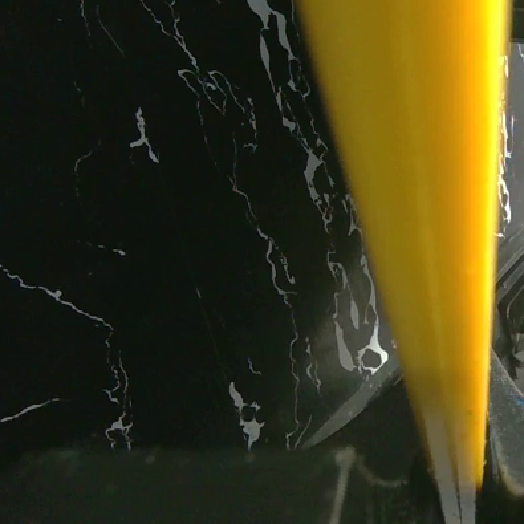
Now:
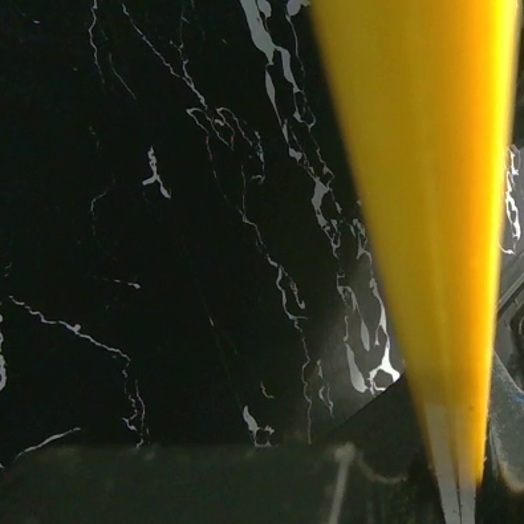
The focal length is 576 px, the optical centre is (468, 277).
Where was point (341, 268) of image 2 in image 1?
[332, 244]
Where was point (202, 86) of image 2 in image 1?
[194, 47]
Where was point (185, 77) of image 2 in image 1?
[176, 36]
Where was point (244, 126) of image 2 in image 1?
[237, 92]
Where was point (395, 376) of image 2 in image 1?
[384, 358]
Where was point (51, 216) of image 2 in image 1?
[31, 175]
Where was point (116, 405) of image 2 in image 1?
[97, 376]
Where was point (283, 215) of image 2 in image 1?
[274, 186]
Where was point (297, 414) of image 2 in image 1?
[284, 392]
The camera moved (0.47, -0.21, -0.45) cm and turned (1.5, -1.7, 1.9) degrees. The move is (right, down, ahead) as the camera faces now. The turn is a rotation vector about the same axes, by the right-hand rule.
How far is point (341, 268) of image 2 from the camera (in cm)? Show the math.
In image 1: (332, 244)
Lens distortion: small
Corrected for the turn = (332, 244) rotated by (-1.5, 1.7, -1.9) degrees = (349, 263)
Disparity in x = 349 - 341 = 8 px, too small to triangulate
Estimated depth ≈ 26.8 cm
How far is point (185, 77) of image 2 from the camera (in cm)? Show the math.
In image 1: (176, 36)
Lens distortion: small
Corrected for the turn = (176, 36) rotated by (-1.5, 1.7, -1.9) degrees = (193, 66)
Disparity in y = 66 - 77 = -11 px
Pixels from centre = 66 - 277 = -211 px
Depth = (focal length * move down - pixels from centre * move ahead) / disparity = (576 * (-0.21) - (-211) * (-0.45)) / (-11) = (-120.96 - 94.95) / (-11) = -215.91 / (-11) = 19.6 cm
